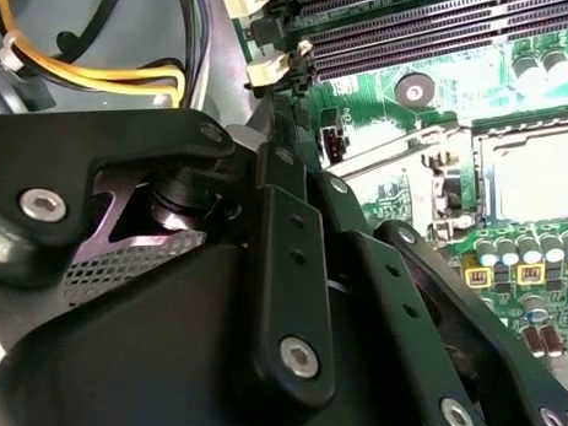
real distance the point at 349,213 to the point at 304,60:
50 mm.
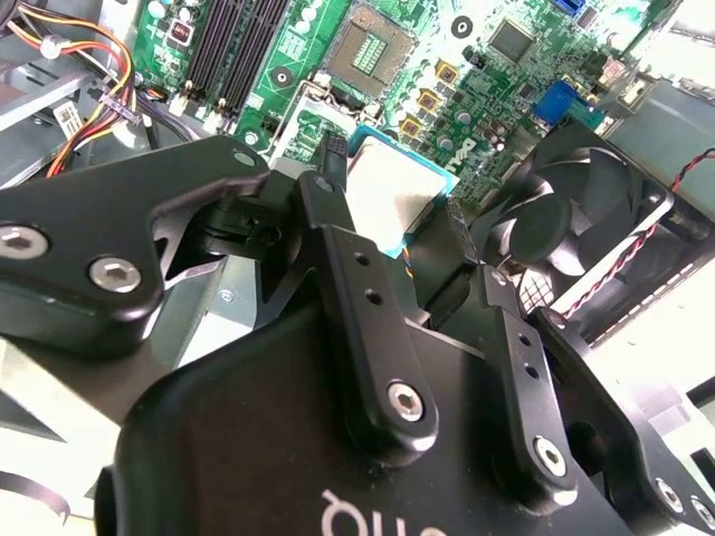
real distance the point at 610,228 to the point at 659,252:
19 mm.
